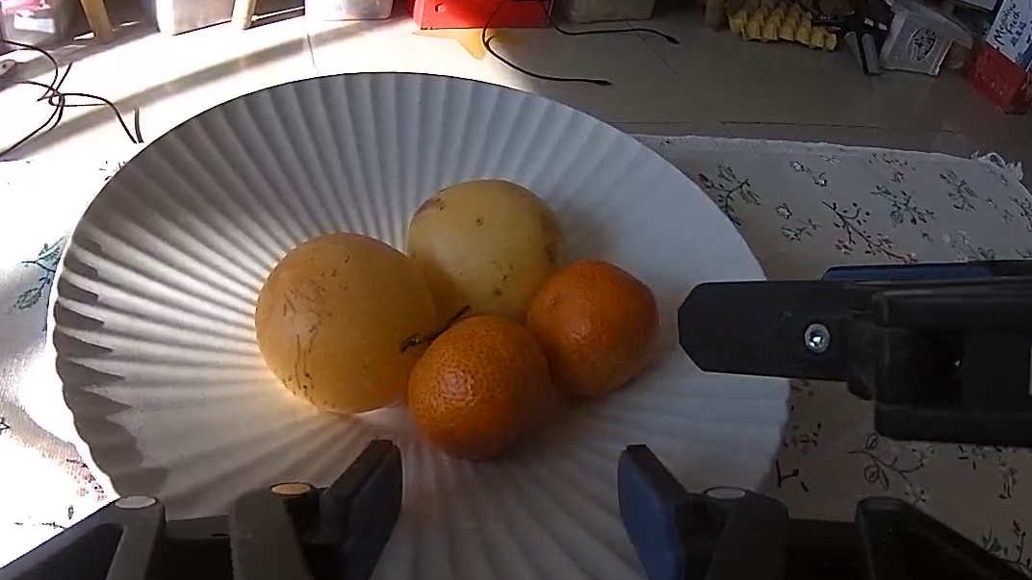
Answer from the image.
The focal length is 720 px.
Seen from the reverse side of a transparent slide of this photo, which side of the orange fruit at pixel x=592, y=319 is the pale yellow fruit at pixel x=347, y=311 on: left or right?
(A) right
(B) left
A
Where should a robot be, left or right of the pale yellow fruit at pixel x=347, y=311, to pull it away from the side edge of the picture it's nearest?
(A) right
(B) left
A
